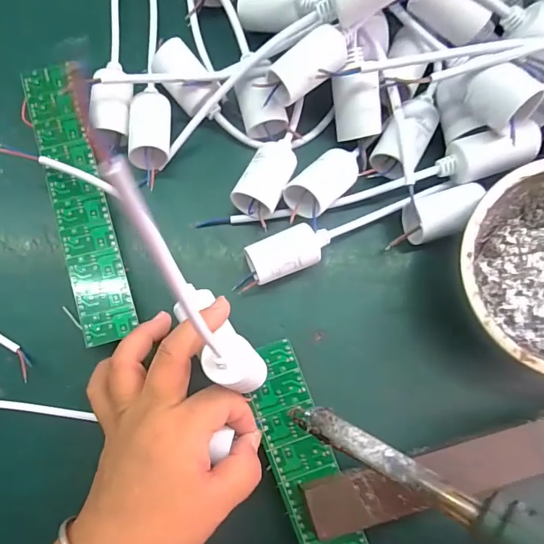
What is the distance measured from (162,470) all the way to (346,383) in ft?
0.448

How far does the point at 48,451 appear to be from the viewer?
33.7 cm

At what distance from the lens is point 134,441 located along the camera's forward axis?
0.212 metres

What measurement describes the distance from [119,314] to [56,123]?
0.143 metres

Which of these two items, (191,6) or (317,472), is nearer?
(317,472)

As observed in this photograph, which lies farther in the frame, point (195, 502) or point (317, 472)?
point (317, 472)

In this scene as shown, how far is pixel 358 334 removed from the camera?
0.973 feet

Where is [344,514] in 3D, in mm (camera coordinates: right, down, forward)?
(41, 140, 244)

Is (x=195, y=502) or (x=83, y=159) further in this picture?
(x=83, y=159)

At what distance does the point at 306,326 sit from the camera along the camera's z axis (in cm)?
29.5

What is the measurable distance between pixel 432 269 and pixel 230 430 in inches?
6.66

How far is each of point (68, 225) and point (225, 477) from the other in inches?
7.43

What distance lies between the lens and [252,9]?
31.0 cm

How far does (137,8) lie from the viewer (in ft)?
1.059

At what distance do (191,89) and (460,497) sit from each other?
27.9 centimetres

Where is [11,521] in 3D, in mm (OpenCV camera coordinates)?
(-212, 204, 305)

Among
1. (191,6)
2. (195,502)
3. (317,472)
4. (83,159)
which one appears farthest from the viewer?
(191,6)

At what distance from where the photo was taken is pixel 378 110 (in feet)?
0.976

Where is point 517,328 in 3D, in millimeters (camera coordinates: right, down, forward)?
(151, 38, 296)

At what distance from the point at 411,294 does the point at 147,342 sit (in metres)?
0.176

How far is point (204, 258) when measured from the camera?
29.8 cm

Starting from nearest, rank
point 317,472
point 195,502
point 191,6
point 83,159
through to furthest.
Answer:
point 195,502, point 317,472, point 83,159, point 191,6

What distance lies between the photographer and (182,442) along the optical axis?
208 mm
